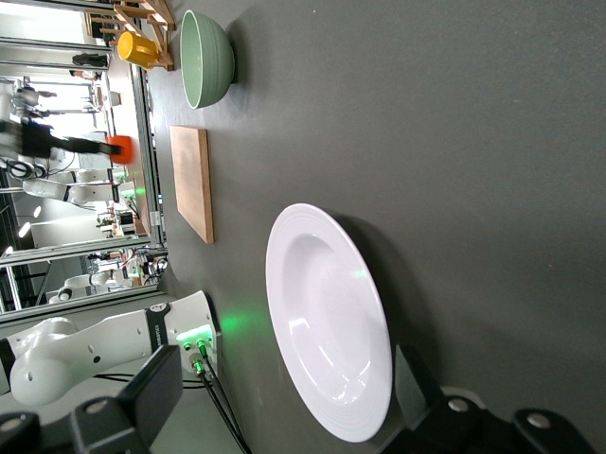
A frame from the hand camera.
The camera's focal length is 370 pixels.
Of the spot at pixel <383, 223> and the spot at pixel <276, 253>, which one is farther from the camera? The spot at pixel <276, 253>.
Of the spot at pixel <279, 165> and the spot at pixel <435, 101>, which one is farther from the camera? The spot at pixel <279, 165>.
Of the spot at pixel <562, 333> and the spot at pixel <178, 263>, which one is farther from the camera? The spot at pixel <178, 263>.
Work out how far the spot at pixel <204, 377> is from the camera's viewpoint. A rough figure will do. 33 in.
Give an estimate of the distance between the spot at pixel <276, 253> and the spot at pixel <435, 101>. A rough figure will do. 9 in.
